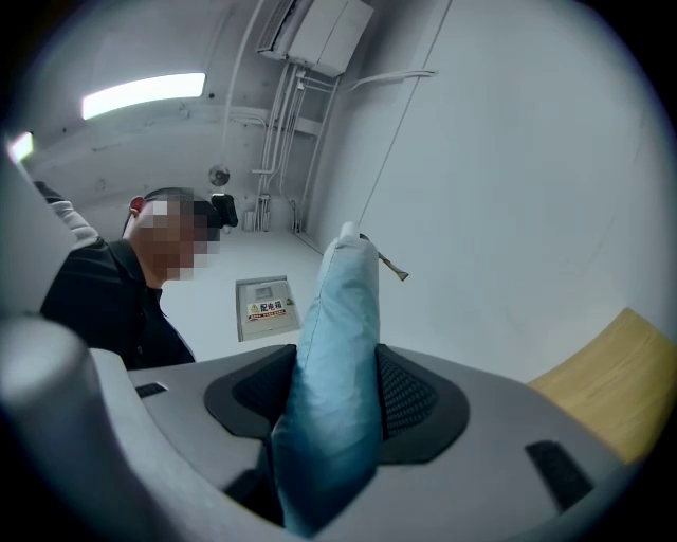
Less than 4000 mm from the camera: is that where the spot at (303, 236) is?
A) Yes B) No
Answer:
A)
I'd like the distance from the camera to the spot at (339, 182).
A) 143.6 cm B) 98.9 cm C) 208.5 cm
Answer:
A)
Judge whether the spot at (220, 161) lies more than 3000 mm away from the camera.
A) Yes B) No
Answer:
B)
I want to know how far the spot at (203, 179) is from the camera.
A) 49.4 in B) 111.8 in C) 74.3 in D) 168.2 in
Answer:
A)
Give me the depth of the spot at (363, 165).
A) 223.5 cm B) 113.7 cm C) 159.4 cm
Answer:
B)
